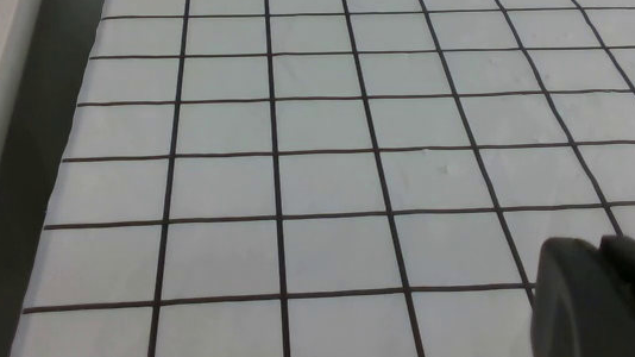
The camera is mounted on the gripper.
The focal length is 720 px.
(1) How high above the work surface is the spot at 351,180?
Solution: ~0.0 cm
